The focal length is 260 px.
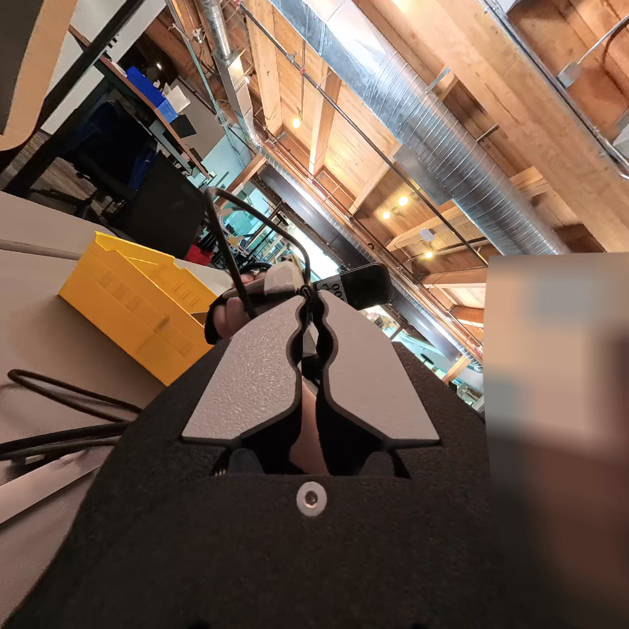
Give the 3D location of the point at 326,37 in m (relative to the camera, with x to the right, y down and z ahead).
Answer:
(0.097, -2.254, 2.150)

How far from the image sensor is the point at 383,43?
6.700 feet

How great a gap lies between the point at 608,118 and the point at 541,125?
522 mm

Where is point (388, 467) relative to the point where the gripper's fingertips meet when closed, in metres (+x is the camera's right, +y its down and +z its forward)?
(0.017, 0.042, -0.086)

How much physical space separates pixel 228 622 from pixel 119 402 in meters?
0.320

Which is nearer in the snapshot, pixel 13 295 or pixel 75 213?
pixel 13 295

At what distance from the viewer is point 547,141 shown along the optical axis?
1.858m

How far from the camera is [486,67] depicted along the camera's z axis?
1.770 m

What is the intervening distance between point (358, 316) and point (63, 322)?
1.284ft

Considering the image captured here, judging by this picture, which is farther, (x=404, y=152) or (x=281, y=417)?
(x=404, y=152)

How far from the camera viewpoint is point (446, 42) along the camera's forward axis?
182.1 centimetres

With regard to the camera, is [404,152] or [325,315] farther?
[404,152]

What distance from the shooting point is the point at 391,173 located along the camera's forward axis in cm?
444.7

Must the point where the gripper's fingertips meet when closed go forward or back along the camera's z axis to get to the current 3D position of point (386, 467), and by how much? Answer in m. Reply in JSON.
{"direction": "back", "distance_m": 0.086}

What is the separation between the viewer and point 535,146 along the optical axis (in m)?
1.933

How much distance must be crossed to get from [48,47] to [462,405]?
0.460 m

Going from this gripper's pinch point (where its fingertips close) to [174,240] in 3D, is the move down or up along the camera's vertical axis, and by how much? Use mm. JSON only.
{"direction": "up", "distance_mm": 405}

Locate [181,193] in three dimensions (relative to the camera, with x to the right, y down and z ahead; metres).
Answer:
(-0.705, -0.643, 1.398)

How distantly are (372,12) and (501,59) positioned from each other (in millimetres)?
1717

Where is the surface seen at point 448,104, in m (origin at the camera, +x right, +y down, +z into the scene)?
(1.426, -2.225, 2.799)

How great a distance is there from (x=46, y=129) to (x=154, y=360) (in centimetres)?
593.9

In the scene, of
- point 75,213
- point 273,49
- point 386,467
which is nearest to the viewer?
point 386,467

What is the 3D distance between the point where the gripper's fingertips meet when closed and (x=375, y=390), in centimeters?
7.6

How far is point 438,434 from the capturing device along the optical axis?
6.5 cm

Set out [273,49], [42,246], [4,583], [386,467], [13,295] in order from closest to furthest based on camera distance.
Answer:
[386,467] < [4,583] < [13,295] < [42,246] < [273,49]

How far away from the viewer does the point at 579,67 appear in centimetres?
172.7

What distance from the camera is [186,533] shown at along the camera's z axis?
4.5 centimetres
